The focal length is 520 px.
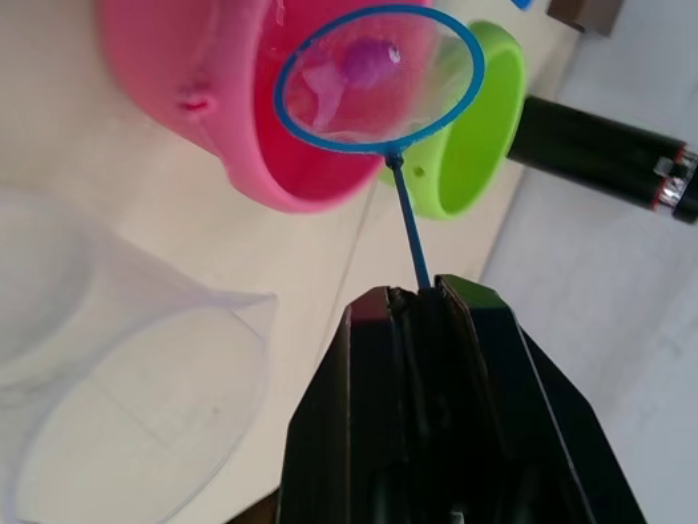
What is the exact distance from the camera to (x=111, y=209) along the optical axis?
232mm

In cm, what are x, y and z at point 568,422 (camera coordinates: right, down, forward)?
(2.6, 1.9, 5.9)

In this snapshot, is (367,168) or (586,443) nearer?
(586,443)

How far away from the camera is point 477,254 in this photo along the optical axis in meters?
0.682

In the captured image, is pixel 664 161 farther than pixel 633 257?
No

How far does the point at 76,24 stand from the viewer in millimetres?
190

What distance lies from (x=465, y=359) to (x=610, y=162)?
48.7 cm

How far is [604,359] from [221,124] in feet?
2.110

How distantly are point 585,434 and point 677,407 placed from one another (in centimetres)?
69.7

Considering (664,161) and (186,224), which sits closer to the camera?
(186,224)

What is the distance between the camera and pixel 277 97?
0.174m

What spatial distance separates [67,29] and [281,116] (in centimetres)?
8.4

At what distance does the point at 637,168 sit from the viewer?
0.469 m

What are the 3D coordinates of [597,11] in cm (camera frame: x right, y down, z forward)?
(27.4, -27.6, 56.3)

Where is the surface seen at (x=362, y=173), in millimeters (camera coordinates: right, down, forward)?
(5, -34, 203)

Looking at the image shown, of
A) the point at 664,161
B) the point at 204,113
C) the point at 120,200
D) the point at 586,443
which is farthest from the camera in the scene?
the point at 664,161

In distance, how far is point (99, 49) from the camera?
19.5 centimetres

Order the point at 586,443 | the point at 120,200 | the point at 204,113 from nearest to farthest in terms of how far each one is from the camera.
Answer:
the point at 586,443 < the point at 204,113 < the point at 120,200

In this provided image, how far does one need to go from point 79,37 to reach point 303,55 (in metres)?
0.085

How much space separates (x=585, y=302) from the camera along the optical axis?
666 mm

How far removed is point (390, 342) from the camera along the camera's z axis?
2.69 inches

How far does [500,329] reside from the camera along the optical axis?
0.067m

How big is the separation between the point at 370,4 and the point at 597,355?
1.999ft
